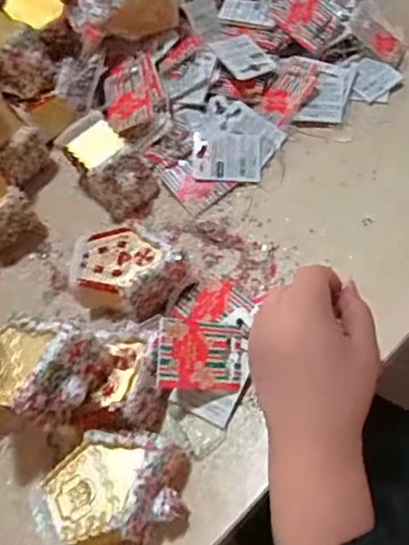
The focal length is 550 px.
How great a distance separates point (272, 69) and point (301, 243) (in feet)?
0.59

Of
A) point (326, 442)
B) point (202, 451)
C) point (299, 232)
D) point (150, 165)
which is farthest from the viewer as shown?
point (150, 165)

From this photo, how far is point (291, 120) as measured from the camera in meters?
0.49

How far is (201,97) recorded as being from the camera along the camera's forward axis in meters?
0.51

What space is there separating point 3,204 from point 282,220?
221 millimetres

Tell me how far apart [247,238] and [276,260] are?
0.03m

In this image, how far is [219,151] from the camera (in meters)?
0.48

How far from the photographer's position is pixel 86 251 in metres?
0.42

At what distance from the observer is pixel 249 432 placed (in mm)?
376

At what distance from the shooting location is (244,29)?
522mm

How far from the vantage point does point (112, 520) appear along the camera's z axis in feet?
1.07

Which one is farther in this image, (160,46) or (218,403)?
(160,46)

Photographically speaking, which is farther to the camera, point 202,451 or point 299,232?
point 299,232

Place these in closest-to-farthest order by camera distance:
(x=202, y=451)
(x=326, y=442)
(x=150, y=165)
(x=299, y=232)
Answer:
(x=326, y=442), (x=202, y=451), (x=299, y=232), (x=150, y=165)

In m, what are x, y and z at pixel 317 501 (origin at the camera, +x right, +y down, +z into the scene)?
(0.066, 0.128, 0.320)

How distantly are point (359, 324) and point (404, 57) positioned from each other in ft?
1.01

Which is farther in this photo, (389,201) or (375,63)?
(375,63)

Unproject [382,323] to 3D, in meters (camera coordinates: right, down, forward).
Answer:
(0.132, 0.037, 0.396)

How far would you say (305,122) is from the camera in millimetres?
487

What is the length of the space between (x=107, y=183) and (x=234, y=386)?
19.6 centimetres

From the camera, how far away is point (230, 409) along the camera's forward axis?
1.256ft

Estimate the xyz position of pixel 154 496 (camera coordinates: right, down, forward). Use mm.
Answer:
(-27, 129, 343)
